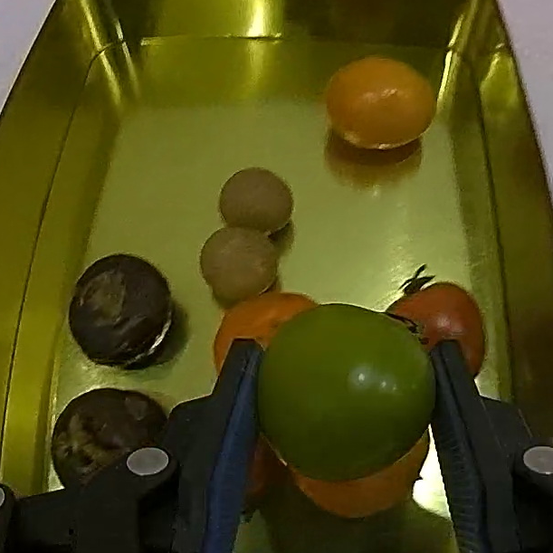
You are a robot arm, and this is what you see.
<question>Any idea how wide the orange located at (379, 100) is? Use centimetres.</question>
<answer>about 4.2cm</answer>
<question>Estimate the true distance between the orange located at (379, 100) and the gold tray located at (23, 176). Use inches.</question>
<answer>about 5.3in</answer>
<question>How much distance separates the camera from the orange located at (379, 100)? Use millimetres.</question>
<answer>about 199mm</answer>
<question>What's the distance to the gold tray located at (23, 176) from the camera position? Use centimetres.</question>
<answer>about 17.8cm</answer>
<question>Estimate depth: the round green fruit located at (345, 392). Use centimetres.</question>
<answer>about 9.4cm</answer>
